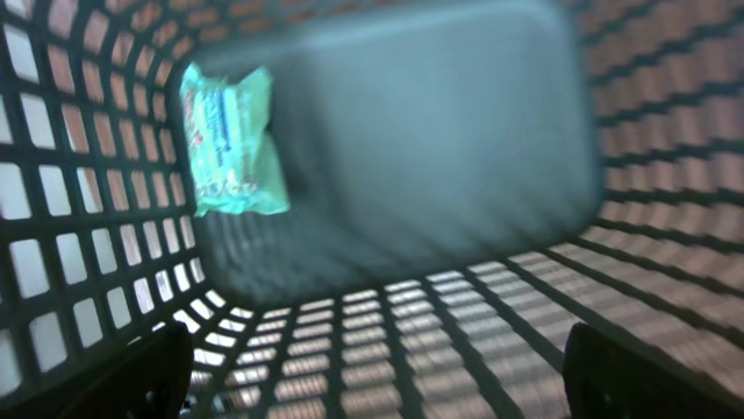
The pale green packet @ x=236, y=169 left of the gripper?
yep
Is the gap between the fingertips and the basket @ x=386, y=303 smaller than 280mm?
yep
